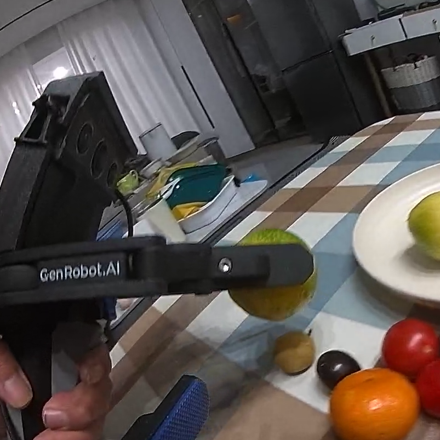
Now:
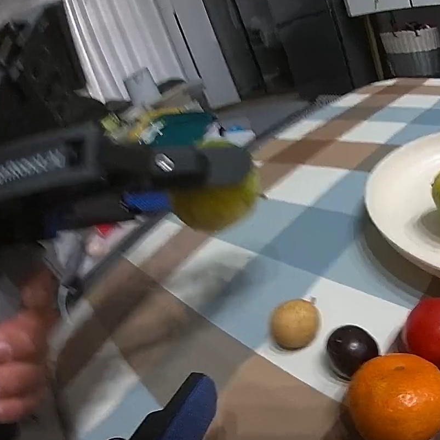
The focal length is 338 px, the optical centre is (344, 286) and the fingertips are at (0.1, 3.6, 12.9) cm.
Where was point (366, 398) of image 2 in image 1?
[339, 405]
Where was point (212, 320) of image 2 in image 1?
[227, 355]
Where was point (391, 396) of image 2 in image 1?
[357, 401]
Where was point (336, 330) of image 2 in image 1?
[322, 355]
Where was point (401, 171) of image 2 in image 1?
[387, 210]
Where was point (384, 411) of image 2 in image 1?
[352, 415]
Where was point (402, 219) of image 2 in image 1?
[389, 253]
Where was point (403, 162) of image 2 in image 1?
[389, 201]
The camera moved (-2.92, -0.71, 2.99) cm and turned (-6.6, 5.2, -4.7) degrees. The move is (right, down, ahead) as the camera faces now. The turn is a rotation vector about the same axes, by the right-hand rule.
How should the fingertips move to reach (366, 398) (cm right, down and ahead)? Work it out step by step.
Match in image 1: (339, 405)
Lens distortion: small
Corrected for the turn = (339, 405) rotated by (6.6, -5.2, 4.7) degrees = (301, 361)
Parallax in x = 301 - 366 = -65 px
Pixels from centre = 301 - 344 = -43 px
Depth = (focal length × move right - pixels from centre × move ahead) / parallax = (338 × (-2.92) - (-43) × 2.99) / (-65) = (-986.96 - (-128.57)) / (-65) = -858.39 / (-65) = 13.2 cm
Right of the camera ≈ 0.9 cm
Down from the camera ≈ 4.6 cm
Offset = (right, down, depth) - fingertips = (0.9, 4.6, 13.2) - (0.1, 3.6, 12.9) = (0.8, 1.0, 0.3) cm
Between the fingers? yes
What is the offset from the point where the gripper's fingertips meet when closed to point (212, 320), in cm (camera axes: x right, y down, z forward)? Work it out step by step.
Match in image 1: (227, 355)
Lens distortion: small
Corrected for the turn = (227, 355) rotated by (6.6, -5.2, 4.7) degrees = (190, 306)
Parallax in x = 190 - 212 = -22 px
Pixels from centre = 190 - 344 = -154 px
Depth = (focal length × move right - pixels from centre × move ahead) / parallax = (338 × (-2.92) - (-154) × 2.99) / (-22) = (-986.96 - (-460.46)) / (-22) = -526.5 / (-22) = 23.9 cm
Right of the camera ≈ -10.0 cm
Down from the camera ≈ 2.6 cm
Offset = (right, down, depth) - fingertips = (-10.0, 2.6, 23.9) - (0.1, 3.6, 12.9) = (-10.1, -1.0, 11.0) cm
Between the fingers? no
